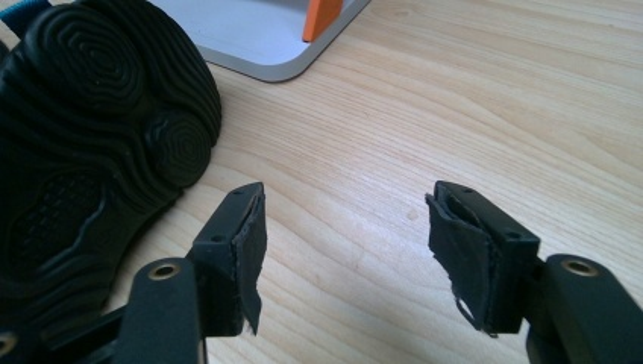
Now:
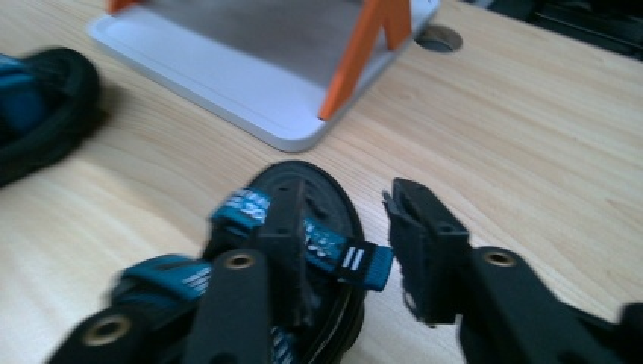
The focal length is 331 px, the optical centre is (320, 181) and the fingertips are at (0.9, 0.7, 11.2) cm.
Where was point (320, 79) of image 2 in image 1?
[302, 5]
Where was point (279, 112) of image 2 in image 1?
[260, 42]
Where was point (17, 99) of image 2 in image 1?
out of view
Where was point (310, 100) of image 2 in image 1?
[293, 27]
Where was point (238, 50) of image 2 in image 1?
out of view
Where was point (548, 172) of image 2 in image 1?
[577, 65]
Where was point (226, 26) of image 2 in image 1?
out of view
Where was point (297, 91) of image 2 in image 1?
[280, 20]
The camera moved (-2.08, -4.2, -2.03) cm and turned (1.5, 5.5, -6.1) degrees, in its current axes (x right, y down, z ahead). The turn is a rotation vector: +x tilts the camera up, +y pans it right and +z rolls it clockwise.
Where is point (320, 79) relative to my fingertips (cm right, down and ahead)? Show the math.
Same point in image 1: (302, 5)
Lens distortion: small
With the camera's turn undone = (302, 5) rotated by (-1.5, -5.5, 6.1) degrees = (289, 12)
Shift in y = 12 − 79 = -67 px
Pixels from centre = 12 − 181 = -169 px
Depth = (focal length × move down − pixels from centre × move ahead) ÷ shift = (331 × (-4.2) − (-169) × (-2.03)) ÷ (-67) = (-1390.2 − 343.07) ÷ (-67) = -1733.27 ÷ (-67) = 25.9 cm
Right of the camera = (x − centre x) × depth ÷ focal length = (320 − 320) × 25.9 ÷ 331 = 0.0 cm
Down from the camera = (y − centre y) × depth ÷ focal length = (79 − 181) × 25.9 ÷ 331 = -8.0 cm
Offset = (right, down, depth) − fingertips = (0.0, -8.0, 25.9) − (0.9, 0.7, 11.2) = (-0.9, -8.7, 14.7) cm
Between the fingers? no
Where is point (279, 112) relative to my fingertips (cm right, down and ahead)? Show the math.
Same point in image 1: (260, 42)
Lens distortion: small
With the camera's turn undone = (260, 42) rotated by (-1.5, -5.5, 6.1) degrees = (242, 42)
Shift in y = 42 − 112 = -70 px
Pixels from centre = 42 − 181 = -139 px
Depth = (focal length × move down − pixels from centre × move ahead) ÷ shift = (331 × (-4.2) − (-139) × (-2.03)) ÷ (-70) = (-1390.2 − 282.17) ÷ (-70) = -1672.37 ÷ (-70) = 23.9 cm
Right of the camera = (x − centre x) × depth ÷ focal length = (279 − 320) × 23.9 ÷ 331 = -3.0 cm
Down from the camera = (y − centre y) × depth ÷ focal length = (112 − 181) × 23.9 ÷ 331 = -5.0 cm
Offset = (right, down, depth) − fingertips = (-3.0, -5.0, 23.9) − (0.9, 0.7, 11.2) = (-3.9, -5.7, 12.7) cm
Between the fingers? no
